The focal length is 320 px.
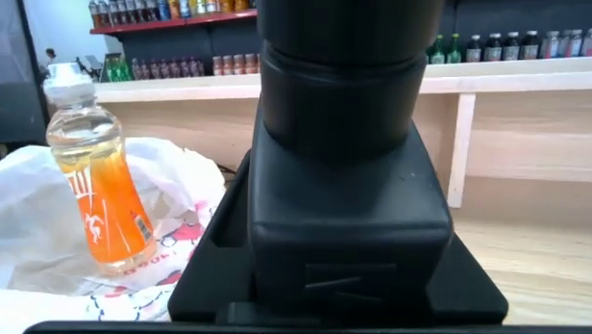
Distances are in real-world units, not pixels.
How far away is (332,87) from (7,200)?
0.44 m

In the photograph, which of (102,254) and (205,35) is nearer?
(102,254)

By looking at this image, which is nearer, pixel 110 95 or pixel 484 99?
pixel 484 99

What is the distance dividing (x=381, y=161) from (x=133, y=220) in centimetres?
36.0

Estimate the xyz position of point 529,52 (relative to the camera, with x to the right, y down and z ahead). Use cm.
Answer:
(109.5, -53.8, 145.7)

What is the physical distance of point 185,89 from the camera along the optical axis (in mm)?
469

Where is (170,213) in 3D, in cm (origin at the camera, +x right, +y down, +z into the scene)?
(-17.7, 6.5, 44.5)

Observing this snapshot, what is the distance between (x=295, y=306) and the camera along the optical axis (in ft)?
0.21

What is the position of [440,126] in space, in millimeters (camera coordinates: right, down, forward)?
(212, -59, 457)

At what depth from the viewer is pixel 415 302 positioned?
2.52 inches

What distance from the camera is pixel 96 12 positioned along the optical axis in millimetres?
1815

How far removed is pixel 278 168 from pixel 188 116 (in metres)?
0.59

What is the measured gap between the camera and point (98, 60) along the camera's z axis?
8.326 feet

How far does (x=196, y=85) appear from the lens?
19.42 inches

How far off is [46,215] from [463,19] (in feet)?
6.26

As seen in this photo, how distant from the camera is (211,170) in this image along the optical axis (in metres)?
0.42

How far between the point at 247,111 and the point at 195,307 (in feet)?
1.72

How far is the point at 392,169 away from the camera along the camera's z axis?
0.205 feet

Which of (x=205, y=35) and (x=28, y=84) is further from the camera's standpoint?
(x=205, y=35)

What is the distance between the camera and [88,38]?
2453 mm

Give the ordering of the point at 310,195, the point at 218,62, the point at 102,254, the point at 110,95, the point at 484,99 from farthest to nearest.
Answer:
the point at 218,62
the point at 110,95
the point at 484,99
the point at 102,254
the point at 310,195

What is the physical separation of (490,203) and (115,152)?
1.517 ft

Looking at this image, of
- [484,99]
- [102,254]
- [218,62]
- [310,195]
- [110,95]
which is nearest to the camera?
[310,195]
